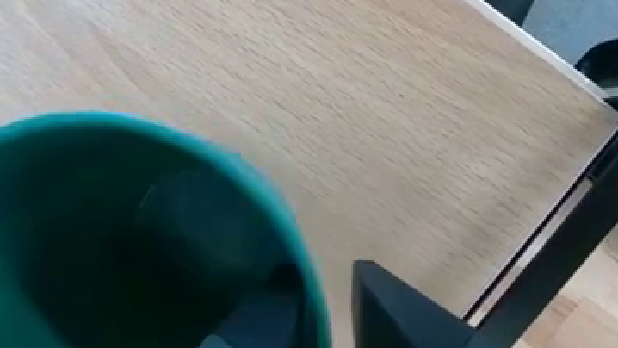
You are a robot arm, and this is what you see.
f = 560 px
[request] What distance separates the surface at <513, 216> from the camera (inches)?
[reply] Depth: 7.3 inches.
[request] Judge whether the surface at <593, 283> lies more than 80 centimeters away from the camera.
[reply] no
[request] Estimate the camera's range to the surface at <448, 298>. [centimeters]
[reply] Looks like 18.8 centimeters.
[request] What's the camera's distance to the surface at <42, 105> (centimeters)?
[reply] Maybe 18.8 centimeters.
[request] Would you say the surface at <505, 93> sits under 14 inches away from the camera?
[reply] yes
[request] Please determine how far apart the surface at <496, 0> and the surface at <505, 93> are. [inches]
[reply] Somewhere around 21.0 inches.
